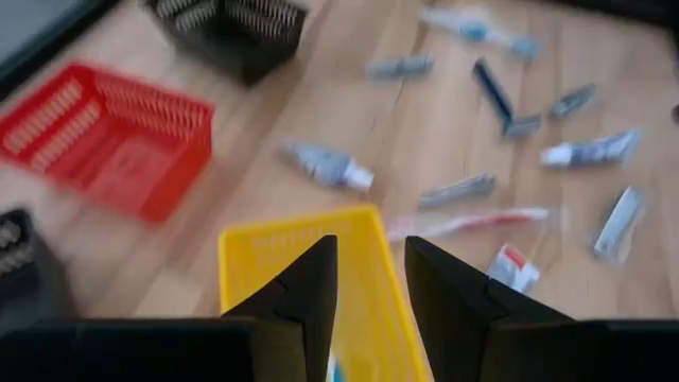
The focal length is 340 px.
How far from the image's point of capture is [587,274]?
0.964 ft

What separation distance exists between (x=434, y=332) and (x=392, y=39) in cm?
42.7

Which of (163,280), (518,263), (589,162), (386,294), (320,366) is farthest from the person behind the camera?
(589,162)

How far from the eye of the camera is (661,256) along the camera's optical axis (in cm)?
30.7

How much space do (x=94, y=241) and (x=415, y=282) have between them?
0.967ft

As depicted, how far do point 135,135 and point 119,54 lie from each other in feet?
0.43

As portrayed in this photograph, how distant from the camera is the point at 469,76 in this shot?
0.41m

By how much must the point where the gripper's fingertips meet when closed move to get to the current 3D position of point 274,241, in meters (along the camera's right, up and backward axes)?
(-0.060, -0.016, -0.145)

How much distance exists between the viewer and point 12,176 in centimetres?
30.8

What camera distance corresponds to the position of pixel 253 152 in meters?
0.34

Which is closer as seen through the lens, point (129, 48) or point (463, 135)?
point (463, 135)

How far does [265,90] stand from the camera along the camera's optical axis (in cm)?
38.1

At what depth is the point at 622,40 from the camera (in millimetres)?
467

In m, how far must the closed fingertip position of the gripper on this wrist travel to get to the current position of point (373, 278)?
0.15

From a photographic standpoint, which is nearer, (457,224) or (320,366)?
(320,366)

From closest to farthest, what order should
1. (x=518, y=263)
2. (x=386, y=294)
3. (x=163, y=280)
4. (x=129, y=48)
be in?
(x=386, y=294) < (x=163, y=280) < (x=518, y=263) < (x=129, y=48)

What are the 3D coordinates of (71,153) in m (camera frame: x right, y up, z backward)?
(-0.254, 0.038, -0.319)

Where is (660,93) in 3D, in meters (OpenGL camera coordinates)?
(0.391, 0.123, -0.418)

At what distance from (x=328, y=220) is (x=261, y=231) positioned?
0.159 ft

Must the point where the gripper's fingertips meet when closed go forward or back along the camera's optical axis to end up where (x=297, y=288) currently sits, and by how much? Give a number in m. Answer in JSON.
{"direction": "back", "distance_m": 0.039}

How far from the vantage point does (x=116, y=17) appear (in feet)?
1.41

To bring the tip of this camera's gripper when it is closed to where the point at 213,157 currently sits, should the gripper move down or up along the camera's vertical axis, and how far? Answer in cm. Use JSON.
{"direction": "up", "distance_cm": 5.5}

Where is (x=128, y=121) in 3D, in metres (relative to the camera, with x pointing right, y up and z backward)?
(-0.215, 0.073, -0.343)

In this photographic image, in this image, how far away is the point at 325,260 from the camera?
0.283 ft

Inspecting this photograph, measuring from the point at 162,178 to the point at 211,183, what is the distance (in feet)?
0.17

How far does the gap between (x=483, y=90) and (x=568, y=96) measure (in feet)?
0.31

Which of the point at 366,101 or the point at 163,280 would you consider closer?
the point at 163,280
